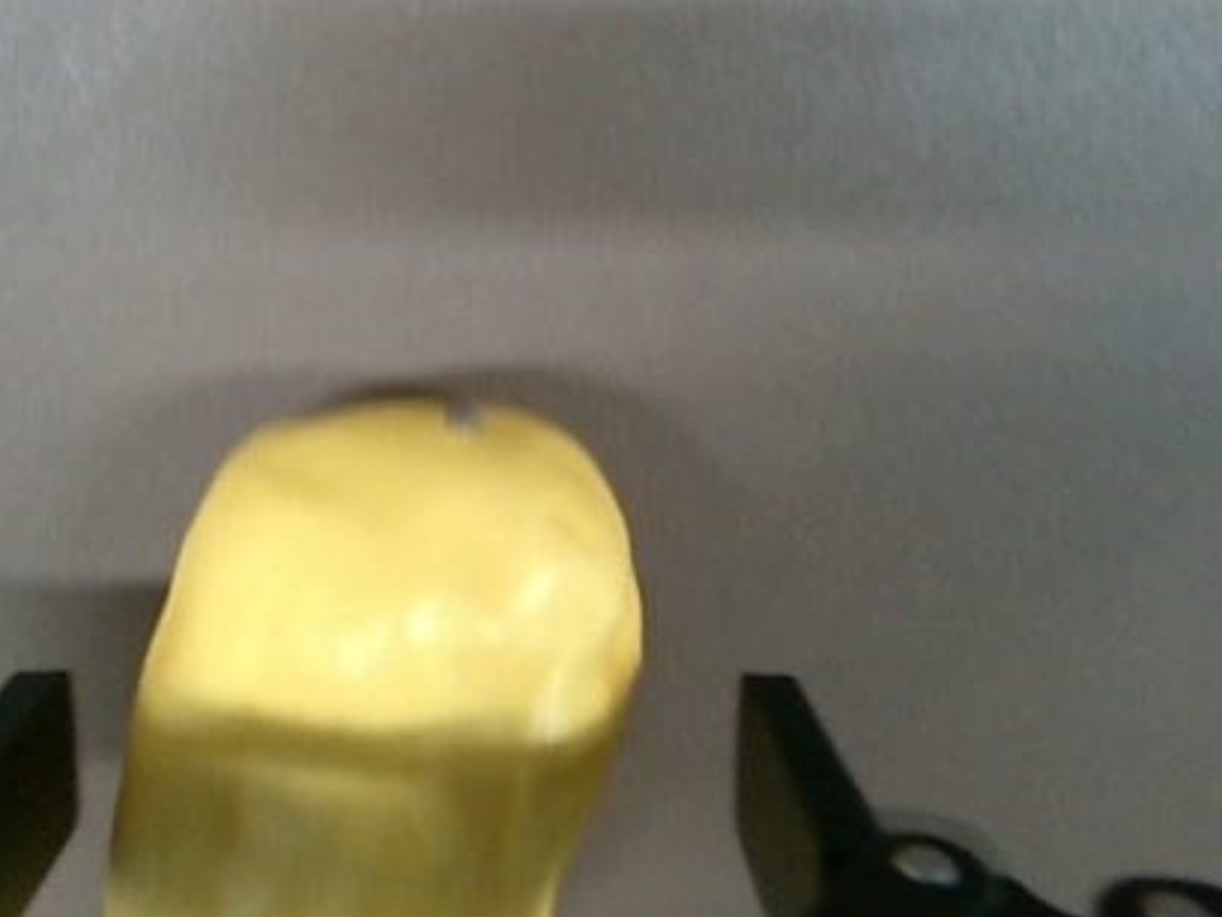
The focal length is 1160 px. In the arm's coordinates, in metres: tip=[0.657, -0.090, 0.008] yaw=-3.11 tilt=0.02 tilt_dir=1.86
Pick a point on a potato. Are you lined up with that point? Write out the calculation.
Potato: at (383, 688)
Spot straight below the gripper: (408, 752)
Gap right in the image ~ 0.000 m
Gap up in the image ~ 0.024 m
Image right, in the arm's axes = (cos(yaw), sin(yaw)) = (cos(-3.11), sin(-3.11)) = (-1.000, -0.032)
Image up, in the arm's axes = (-sin(yaw), cos(yaw)) = (0.032, -1.000)
Move = gap right * image right + gap up * image up = 0.000 * (-1.000, -0.032) + 0.024 * (0.032, -1.000) = (0.001, -0.024) m
Goal = tip + move = (0.657, -0.090) + (0.001, -0.024) = (0.658, -0.114) m
Length of the move = sqrt(0.001**2 + (-0.024)**2) = 0.024 m
Lined up (within 0.02 m)? 0.024 >= 0.02, so no
